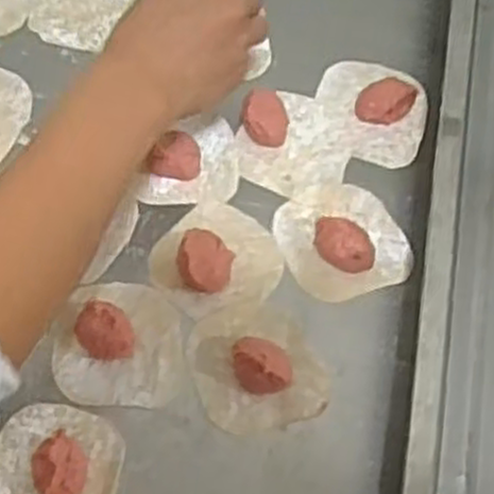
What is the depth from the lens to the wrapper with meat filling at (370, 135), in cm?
57.7
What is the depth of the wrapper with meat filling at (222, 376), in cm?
49.9
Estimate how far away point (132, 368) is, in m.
0.492
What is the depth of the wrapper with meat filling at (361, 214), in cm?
53.9
